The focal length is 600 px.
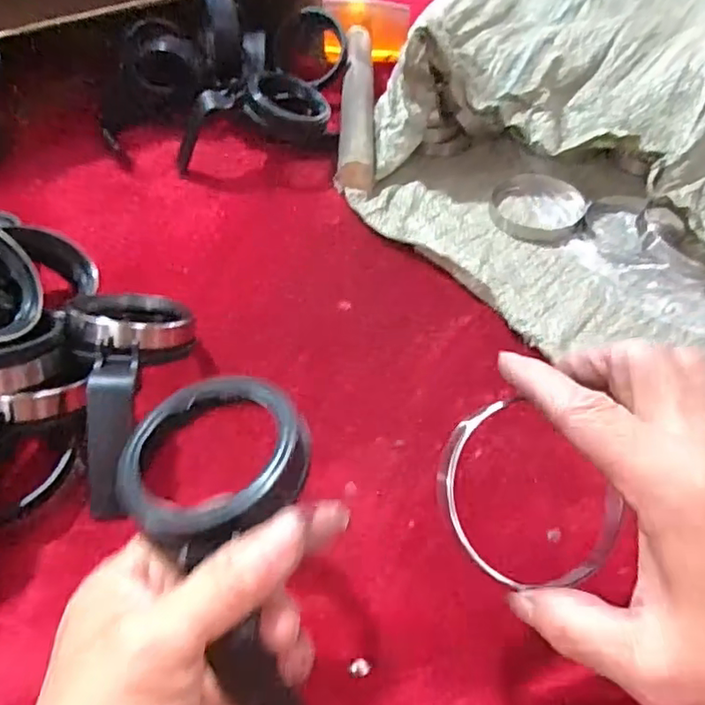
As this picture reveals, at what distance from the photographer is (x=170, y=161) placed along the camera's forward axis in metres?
0.517

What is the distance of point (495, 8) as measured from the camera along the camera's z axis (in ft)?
1.874

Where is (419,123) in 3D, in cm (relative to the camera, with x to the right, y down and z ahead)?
(5.3, -18.2, 47.9)

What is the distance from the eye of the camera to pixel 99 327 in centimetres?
32.3

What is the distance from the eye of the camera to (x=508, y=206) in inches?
18.87

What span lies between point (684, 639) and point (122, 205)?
17.70 inches

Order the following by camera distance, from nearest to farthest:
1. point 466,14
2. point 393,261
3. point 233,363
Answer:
point 233,363, point 393,261, point 466,14

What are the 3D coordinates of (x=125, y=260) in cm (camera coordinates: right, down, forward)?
(-16.0, -6.5, 42.3)

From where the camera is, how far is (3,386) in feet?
0.970

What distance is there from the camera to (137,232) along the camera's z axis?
44.6 cm

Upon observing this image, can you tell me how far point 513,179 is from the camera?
19.42 inches

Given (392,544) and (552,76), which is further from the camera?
(552,76)

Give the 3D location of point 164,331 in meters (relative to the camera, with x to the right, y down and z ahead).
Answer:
(-0.107, -0.012, 0.343)

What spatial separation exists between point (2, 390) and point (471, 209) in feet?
1.141

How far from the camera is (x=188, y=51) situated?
53.4 centimetres

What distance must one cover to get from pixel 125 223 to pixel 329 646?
0.336 meters

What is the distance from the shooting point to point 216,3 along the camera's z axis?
484 millimetres

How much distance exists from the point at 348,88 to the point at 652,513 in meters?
0.479

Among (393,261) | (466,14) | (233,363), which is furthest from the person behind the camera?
(466,14)

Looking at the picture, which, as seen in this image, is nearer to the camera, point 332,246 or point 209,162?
point 332,246

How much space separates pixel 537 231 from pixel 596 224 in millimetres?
48

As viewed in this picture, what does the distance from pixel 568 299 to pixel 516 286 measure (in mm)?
36
